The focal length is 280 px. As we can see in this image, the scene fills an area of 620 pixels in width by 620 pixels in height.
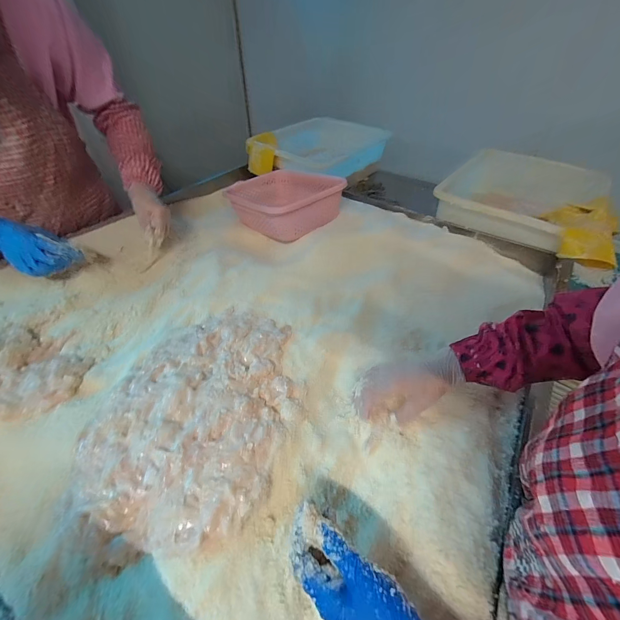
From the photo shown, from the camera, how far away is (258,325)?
54.1 centimetres

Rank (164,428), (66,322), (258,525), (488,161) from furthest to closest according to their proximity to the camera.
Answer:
(488,161) > (66,322) > (164,428) > (258,525)

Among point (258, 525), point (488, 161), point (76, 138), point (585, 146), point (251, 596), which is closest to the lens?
point (251, 596)

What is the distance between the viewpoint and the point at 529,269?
744mm

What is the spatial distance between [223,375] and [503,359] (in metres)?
0.38

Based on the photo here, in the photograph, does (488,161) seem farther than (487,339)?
Yes

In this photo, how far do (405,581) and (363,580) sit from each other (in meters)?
0.11

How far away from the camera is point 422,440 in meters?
0.39

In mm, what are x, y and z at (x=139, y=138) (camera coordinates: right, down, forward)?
(-437, -439, 715)

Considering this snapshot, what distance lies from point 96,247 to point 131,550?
66.7 cm

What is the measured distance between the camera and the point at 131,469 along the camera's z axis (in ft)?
1.11

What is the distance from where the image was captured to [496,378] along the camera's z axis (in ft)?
1.17

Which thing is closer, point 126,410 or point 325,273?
point 126,410

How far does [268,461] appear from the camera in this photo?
359 millimetres

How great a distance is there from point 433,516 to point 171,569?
0.959 feet

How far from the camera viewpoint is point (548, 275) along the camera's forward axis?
72.3cm

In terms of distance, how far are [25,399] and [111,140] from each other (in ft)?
2.07

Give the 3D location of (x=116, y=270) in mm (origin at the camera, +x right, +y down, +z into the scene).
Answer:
(-440, -91, 634)

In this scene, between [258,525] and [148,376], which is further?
[148,376]

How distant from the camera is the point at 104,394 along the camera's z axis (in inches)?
17.07

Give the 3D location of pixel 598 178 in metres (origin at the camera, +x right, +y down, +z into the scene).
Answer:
(0.913, -0.416, 0.882)

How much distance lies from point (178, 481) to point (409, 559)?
0.28 meters

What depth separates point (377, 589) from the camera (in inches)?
8.79
